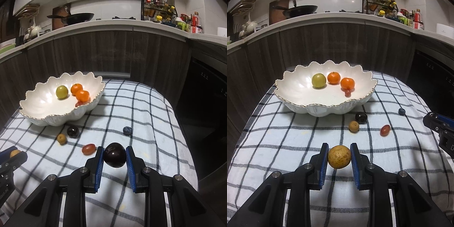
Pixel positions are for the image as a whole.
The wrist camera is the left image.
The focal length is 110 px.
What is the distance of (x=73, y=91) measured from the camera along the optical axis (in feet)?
1.187

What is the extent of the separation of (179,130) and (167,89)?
59.2 centimetres

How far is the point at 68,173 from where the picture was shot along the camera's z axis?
0.547 feet

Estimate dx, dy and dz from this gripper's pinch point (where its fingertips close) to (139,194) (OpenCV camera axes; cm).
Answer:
(3.9, 8.7, 0.8)

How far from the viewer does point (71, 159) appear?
0.627 feet

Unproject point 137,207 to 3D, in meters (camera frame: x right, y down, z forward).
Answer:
(0.037, 0.145, 0.116)

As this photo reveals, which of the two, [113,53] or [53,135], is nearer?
[53,135]

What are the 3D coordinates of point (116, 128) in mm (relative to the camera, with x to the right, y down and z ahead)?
(8, 36, 258)

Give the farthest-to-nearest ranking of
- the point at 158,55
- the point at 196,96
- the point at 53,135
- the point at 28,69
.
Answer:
the point at 28,69 > the point at 158,55 > the point at 196,96 > the point at 53,135

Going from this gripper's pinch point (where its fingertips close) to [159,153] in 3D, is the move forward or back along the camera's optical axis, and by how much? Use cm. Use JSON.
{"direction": "forward", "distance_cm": 6.4}

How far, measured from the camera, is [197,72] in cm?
45.2

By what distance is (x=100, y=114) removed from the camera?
0.302m

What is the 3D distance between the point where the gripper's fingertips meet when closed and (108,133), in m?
0.120

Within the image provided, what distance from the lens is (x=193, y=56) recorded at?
0.466m

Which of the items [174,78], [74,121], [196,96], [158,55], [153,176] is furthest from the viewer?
[174,78]

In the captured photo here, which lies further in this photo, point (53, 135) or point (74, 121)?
point (74, 121)

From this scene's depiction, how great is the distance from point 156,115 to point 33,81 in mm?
1173

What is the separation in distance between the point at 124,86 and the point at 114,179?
34.9 cm

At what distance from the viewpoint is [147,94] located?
373mm

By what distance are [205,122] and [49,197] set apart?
98.4cm

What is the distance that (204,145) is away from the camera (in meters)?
0.510

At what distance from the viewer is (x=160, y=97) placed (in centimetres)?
36.8

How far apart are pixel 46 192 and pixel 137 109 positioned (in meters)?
0.302

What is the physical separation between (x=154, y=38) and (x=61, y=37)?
648 mm

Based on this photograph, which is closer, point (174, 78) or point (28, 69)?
point (174, 78)

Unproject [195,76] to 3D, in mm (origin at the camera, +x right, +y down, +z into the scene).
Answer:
(485, -230, 476)

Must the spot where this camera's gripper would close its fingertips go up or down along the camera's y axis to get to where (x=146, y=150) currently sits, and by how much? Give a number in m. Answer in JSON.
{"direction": "down", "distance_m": 0.030}
